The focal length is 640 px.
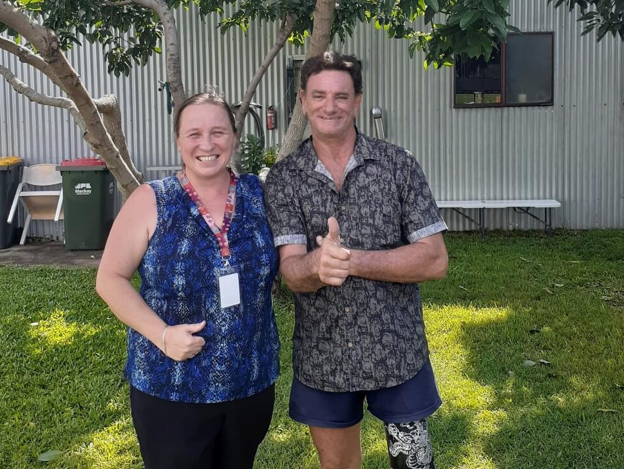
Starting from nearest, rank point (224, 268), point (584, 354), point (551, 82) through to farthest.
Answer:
point (224, 268) → point (584, 354) → point (551, 82)

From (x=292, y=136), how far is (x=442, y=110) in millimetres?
4537

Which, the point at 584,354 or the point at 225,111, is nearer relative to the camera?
the point at 225,111

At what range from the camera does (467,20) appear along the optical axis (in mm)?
2971

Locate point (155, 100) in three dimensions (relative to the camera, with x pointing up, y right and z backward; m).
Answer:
(1.97, -2.29, -9.32)

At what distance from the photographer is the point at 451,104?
9.25 m

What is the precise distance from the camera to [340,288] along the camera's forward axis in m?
2.24

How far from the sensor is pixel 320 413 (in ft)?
7.68

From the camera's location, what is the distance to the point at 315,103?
2.24 m

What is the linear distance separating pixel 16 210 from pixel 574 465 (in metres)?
8.50

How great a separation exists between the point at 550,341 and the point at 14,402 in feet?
12.4

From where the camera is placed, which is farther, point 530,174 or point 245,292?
point 530,174

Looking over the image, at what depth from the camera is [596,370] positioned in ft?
14.0

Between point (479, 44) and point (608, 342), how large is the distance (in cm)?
269

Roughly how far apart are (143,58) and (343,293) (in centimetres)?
465

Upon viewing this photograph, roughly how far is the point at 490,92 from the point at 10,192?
277 inches

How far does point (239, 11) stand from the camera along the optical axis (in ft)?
21.3

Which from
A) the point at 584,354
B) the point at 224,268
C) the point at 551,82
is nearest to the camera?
the point at 224,268

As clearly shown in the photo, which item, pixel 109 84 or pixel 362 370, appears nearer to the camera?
pixel 362 370

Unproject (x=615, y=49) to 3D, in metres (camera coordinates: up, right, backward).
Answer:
(2.65, 4.37, -9.12)

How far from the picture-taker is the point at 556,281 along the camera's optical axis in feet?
21.4

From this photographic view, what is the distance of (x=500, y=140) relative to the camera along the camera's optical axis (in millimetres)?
9265

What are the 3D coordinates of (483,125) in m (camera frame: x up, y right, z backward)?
(1.58, 2.50, -9.27)
